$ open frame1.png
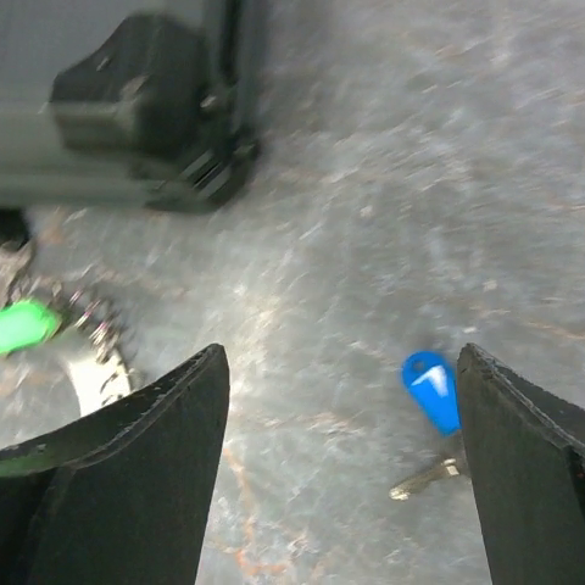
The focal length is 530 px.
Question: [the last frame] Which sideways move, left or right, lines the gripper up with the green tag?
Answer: left

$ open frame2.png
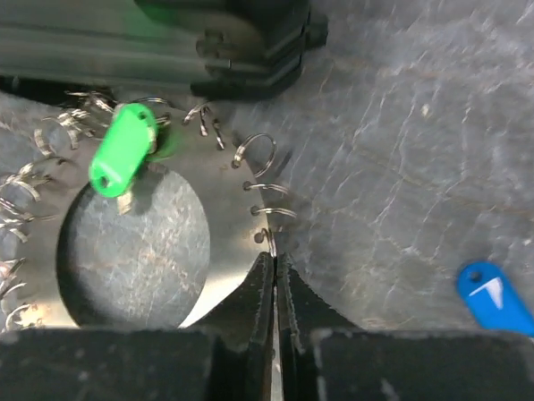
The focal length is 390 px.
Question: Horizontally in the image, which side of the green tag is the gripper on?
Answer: right

